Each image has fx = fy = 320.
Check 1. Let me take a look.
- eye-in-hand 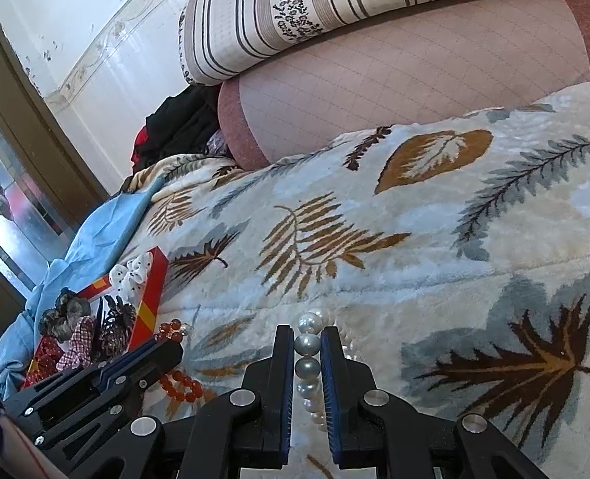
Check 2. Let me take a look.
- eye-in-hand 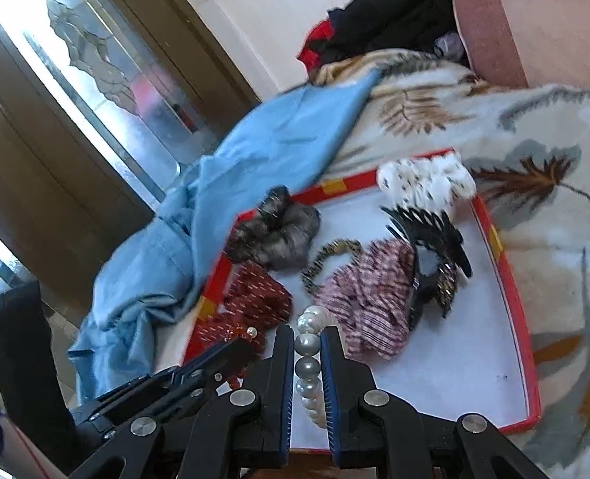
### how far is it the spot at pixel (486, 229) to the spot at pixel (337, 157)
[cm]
28 centimeters

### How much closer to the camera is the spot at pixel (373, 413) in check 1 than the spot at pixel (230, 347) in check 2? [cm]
12 centimeters

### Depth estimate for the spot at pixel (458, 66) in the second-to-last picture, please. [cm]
39 centimeters

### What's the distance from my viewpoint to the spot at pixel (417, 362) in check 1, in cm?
18 centimeters

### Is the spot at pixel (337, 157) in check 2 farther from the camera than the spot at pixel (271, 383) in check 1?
yes

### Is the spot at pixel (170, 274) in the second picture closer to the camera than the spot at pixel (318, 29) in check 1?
yes

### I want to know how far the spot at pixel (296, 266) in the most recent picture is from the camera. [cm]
30 centimeters

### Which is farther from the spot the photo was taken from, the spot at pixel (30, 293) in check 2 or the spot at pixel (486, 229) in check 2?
the spot at pixel (486, 229) in check 2

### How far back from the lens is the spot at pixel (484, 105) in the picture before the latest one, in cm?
40 centimeters

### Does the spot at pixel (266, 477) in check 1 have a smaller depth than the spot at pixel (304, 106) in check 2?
yes

